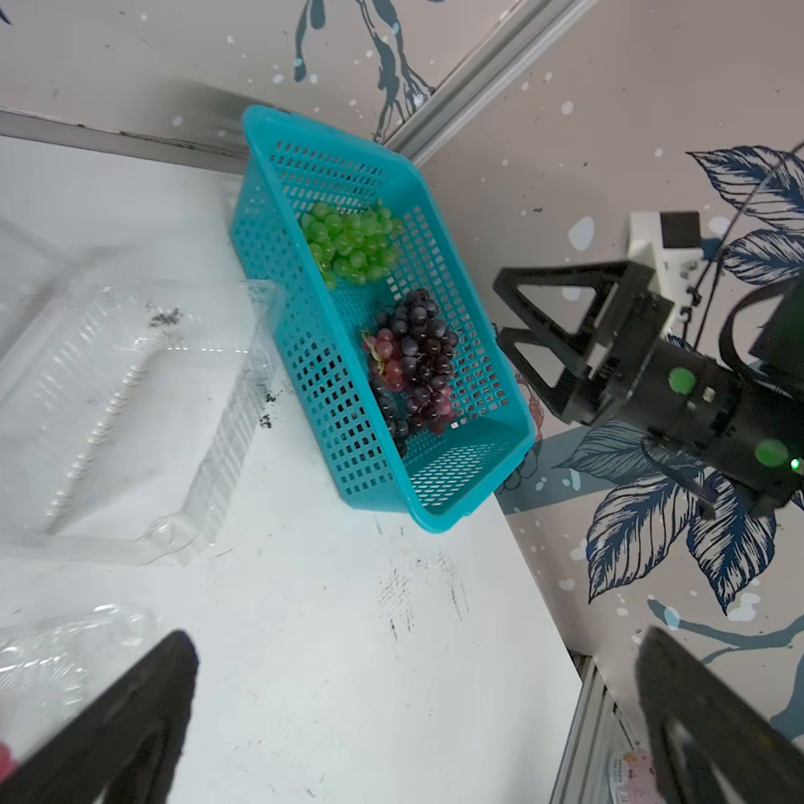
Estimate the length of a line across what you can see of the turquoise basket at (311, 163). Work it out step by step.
Real size ~ 35.2 cm
Edge pixels: (291, 115), (462, 516)
Apparent size = sqrt((462 - 291)**2 + (516 - 115)**2) = 436 px
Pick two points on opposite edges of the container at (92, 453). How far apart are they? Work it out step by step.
Real size ~ 19.8 cm
Edge pixels: (81, 558), (115, 264)
Apparent size = sqrt((115 - 81)**2 + (558 - 264)**2) = 296 px
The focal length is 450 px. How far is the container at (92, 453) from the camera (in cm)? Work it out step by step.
Distance from the camera = focal length * real size / apparent size = 450 * 19.8 / 296 = 30.1 cm
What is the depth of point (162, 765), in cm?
8.4
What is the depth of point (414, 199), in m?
0.552
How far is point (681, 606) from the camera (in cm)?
56.4
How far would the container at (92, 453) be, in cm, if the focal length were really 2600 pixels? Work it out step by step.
Distance from the camera = focal length * real size / apparent size = 2600 * 19.8 / 296 = 173.9 cm
